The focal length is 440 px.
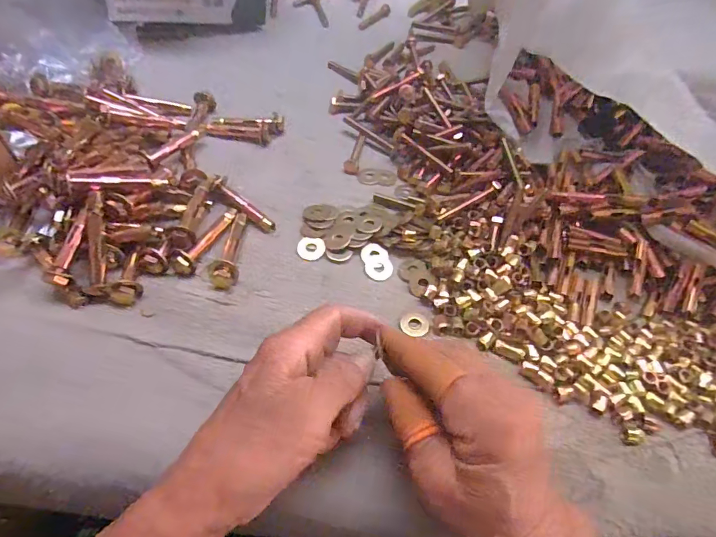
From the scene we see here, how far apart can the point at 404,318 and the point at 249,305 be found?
0.108 meters

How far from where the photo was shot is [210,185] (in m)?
0.348

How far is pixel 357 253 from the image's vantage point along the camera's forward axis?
1.103 ft

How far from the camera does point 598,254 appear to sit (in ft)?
1.121

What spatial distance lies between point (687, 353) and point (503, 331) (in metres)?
0.131

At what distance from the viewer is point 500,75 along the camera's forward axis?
1.239ft

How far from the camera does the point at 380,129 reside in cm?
42.5

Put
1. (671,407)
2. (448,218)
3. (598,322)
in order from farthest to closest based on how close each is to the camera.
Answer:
(448,218) > (598,322) > (671,407)

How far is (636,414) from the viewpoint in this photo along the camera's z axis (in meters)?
0.269

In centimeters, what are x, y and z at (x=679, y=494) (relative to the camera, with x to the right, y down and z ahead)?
(19.4, 13.6, 25.4)

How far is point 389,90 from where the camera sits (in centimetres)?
42.0

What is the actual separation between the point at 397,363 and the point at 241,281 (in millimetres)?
139

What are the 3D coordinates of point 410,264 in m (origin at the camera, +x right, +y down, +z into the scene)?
(0.041, -0.003, 0.337)

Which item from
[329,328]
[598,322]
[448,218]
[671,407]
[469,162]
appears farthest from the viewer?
[469,162]

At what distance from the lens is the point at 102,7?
433 millimetres

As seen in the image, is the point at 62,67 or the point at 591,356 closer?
the point at 591,356

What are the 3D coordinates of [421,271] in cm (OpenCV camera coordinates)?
(4.9, 0.2, 33.1)

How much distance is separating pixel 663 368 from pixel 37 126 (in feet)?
1.623

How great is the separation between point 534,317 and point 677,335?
0.357ft

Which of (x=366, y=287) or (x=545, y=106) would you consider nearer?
(x=366, y=287)

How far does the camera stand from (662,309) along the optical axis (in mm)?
316

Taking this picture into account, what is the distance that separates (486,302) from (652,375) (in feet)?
0.390
